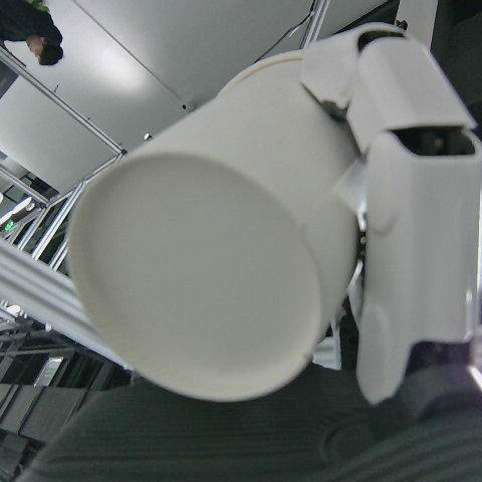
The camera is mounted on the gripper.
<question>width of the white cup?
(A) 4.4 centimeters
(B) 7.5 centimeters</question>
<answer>(B) 7.5 centimeters</answer>
